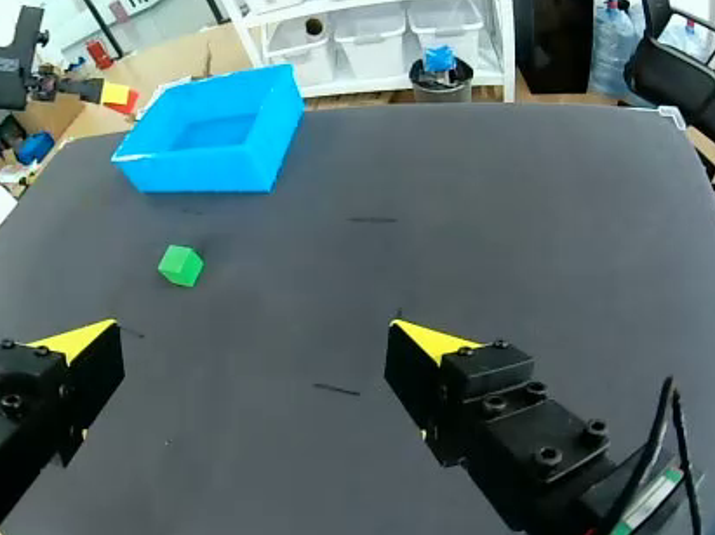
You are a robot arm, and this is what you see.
[request] How much extra distance from the camera does the point at x=58, y=18 have compared with the point at x=481, y=11? Answer in mm.
[reply] Roughly 1256 mm.
[request] need distance the point at x=23, y=297 to the point at x=223, y=301
Answer in mm.
[reply] Close to 363 mm.
[request] Is the point at x=56, y=183 or the point at x=23, y=297 the nearer one?
[reply] The point at x=23, y=297 is in front.
[request] In terms of distance to the camera, which is greater: the point at x=336, y=407 or the point at x=173, y=99?
[reply] It would be the point at x=173, y=99.
